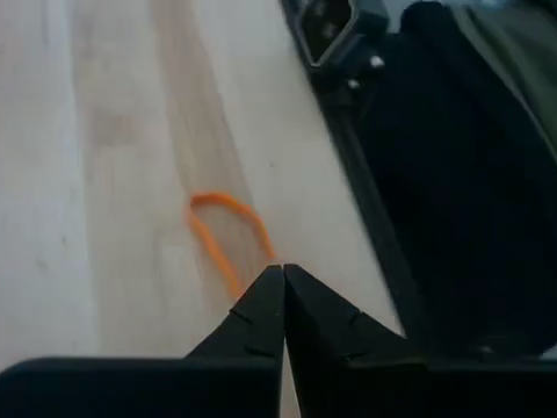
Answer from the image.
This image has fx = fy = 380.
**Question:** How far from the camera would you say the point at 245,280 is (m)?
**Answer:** Close to 0.169 meters.

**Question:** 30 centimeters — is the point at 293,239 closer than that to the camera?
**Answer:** Yep

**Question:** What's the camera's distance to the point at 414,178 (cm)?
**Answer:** That's 24.7 centimeters.

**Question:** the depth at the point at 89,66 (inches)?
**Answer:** I'd say 7.2 inches.

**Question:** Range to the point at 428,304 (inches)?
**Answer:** About 8.1 inches from the camera.

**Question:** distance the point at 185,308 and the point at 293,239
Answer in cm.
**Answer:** Straight line: 6.3 centimeters.

